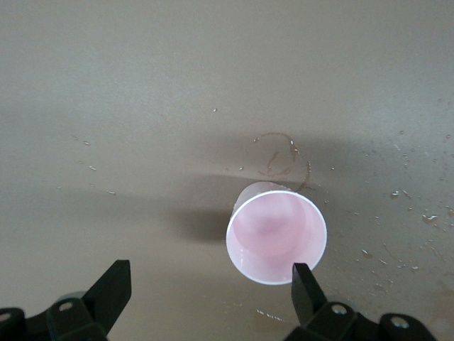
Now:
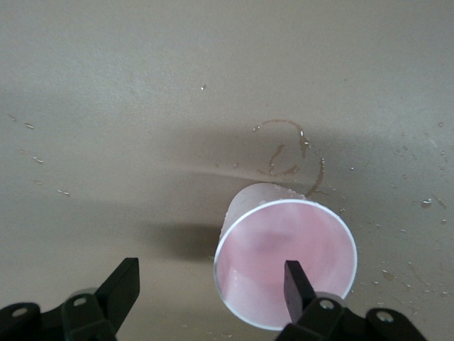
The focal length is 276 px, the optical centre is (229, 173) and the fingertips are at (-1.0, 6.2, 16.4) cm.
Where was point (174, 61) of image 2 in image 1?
[193, 91]
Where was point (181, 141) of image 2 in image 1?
[199, 151]
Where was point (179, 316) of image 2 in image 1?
[198, 285]
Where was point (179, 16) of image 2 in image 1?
[195, 58]
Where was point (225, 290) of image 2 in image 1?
[234, 257]
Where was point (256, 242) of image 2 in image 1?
[258, 228]
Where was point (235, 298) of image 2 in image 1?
[242, 263]
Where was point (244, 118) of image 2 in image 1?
[247, 132]
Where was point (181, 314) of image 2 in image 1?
[199, 282]
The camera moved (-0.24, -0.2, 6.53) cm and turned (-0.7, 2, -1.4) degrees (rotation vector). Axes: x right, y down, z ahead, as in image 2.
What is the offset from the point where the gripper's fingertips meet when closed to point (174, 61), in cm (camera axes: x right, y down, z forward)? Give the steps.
Match in image 1: (193, 91)
Lens distortion: small
Corrected for the turn = (193, 91) rotated by (0.7, -2, 1.4) degrees = (185, 86)
Parallax in y = 86 − 61 = 25 px
Pixels from centre = 86 − 173 = -87 px
Depth = (focal length × move down − pixels from centre × move ahead) ÷ parallax = (276 × (-0.2) − (-87) × 6.53) ÷ 25 = (-55.2 − (-568.11)) ÷ 25 = 512.91 ÷ 25 = 20.5 cm
Right of the camera = (x − centre x) × depth ÷ focal length = (174 − 229) × 20.5 ÷ 276 = -4.1 cm
Down from the camera = (y − centre y) × depth ÷ focal length = (61 − 173) × 20.5 ÷ 276 = -8.3 cm
From the fingertips = (right, down, depth) − fingertips = (-4.1, -8.3, 20.5) − (-1.0, 6.2, 16.4) = (-3.1, -14.5, 4.1) cm
If I closed now, would that point be between the fingertips? no
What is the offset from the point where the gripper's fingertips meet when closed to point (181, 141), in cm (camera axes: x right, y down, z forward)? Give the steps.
Match in image 1: (199, 151)
Lens distortion: small
Corrected for the turn = (199, 151) rotated by (0.7, -2, 1.4) degrees = (190, 147)
Parallax in x = 190 − 181 = 9 px, too small to triangulate
Depth ≈ 21.2 cm
Right of the camera = (x − centre x) × depth ÷ focal length = (181 − 229) × 21.2 ÷ 276 = -3.7 cm
Down from the camera = (y − centre y) × depth ÷ focal length = (141 − 173) × 21.2 ÷ 276 = -2.5 cm
From the fingertips = (right, down, depth) − fingertips = (-3.7, -2.5, 21.2) − (-1.0, 6.2, 16.4) = (-2.7, -8.7, 4.8) cm
If I closed now, would that point be between the fingertips? no
